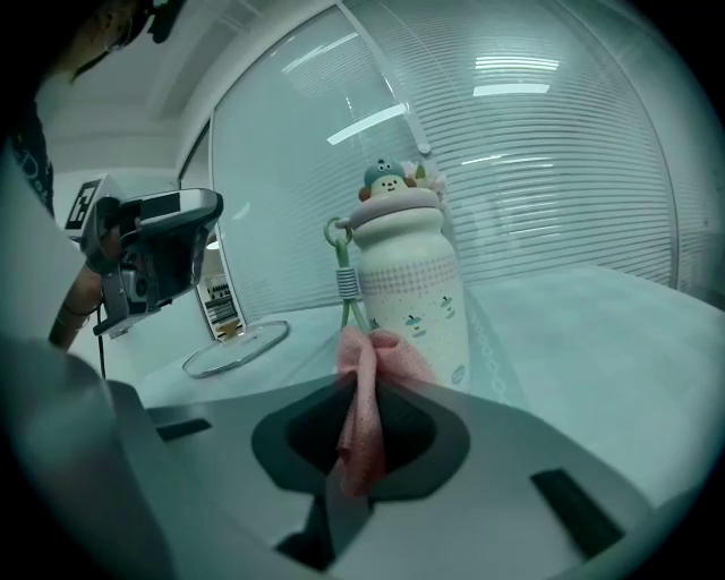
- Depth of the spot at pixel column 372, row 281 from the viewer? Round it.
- ~11 cm
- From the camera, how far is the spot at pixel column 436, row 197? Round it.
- ~10 cm
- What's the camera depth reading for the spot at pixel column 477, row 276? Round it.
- ~42 cm
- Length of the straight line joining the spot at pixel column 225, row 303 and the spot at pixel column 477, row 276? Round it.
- ~276 cm
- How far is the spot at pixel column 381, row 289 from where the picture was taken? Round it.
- ~10 cm
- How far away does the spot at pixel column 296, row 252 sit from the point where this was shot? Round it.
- ~63 cm
